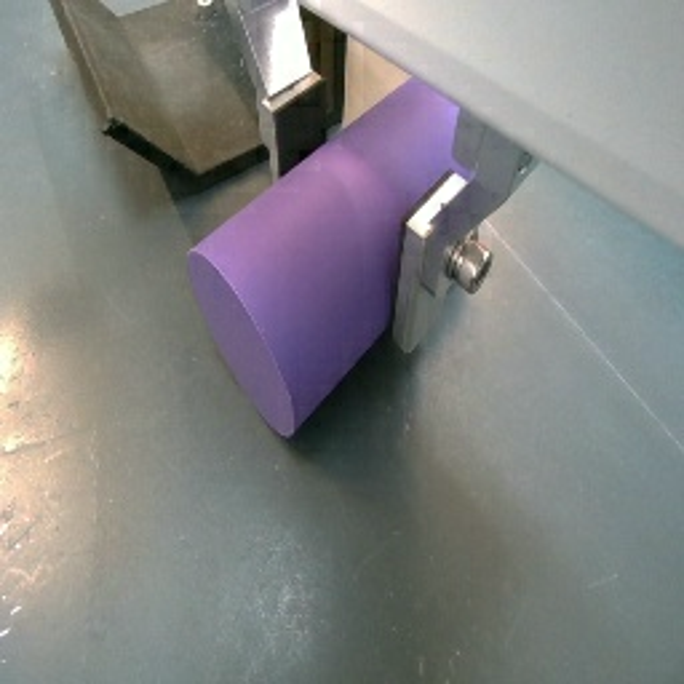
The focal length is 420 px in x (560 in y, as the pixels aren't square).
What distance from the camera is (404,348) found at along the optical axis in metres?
0.145

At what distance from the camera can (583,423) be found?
14.2cm

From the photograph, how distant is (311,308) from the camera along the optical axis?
117 mm

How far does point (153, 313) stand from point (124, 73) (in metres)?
0.091

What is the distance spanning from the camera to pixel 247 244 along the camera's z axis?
117mm

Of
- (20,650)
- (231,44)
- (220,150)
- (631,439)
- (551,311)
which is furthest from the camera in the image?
(231,44)

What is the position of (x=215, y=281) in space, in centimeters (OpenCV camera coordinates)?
(-3.4, -1.3, 11.9)

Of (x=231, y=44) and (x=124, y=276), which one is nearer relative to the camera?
(x=124, y=276)

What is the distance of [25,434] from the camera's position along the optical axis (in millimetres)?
136

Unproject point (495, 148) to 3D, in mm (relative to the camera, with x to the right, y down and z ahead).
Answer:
(39, -35, 100)

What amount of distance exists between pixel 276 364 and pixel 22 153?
169 millimetres

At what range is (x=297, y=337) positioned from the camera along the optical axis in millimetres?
115

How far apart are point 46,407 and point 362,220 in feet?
0.379

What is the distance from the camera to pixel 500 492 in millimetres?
131

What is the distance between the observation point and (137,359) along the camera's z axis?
0.488 ft

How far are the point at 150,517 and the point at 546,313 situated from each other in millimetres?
151

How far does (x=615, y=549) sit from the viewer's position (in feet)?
0.408

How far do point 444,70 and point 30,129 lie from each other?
0.215 meters

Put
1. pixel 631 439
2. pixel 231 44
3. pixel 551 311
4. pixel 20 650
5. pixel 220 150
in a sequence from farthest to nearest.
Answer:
pixel 231 44
pixel 220 150
pixel 551 311
pixel 631 439
pixel 20 650

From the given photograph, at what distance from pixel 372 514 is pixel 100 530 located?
0.082 metres

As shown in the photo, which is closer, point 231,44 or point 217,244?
point 217,244

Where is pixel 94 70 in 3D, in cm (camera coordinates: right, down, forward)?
(-9.4, -8.0, 16.1)

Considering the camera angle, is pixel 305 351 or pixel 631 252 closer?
pixel 305 351
